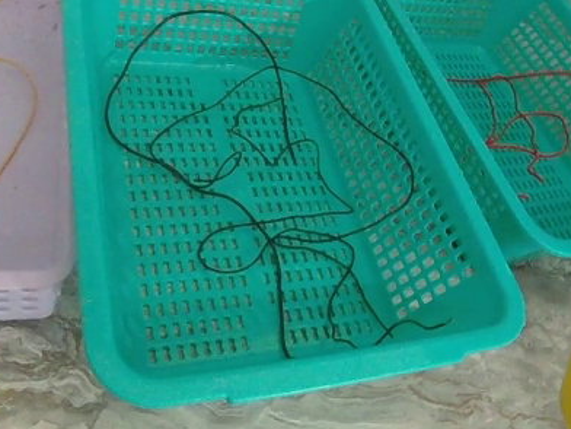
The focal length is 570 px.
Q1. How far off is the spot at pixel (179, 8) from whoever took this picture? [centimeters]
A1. Around 47.1 cm.

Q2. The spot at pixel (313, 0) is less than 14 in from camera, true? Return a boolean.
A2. False

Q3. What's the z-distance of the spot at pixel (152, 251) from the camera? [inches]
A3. Around 16.2 in.

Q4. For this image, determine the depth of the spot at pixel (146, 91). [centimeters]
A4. Around 48.1 cm.

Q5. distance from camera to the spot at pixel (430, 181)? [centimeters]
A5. Around 42.0 cm.

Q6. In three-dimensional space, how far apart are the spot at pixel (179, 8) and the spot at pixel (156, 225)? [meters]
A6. Around 0.191 m.

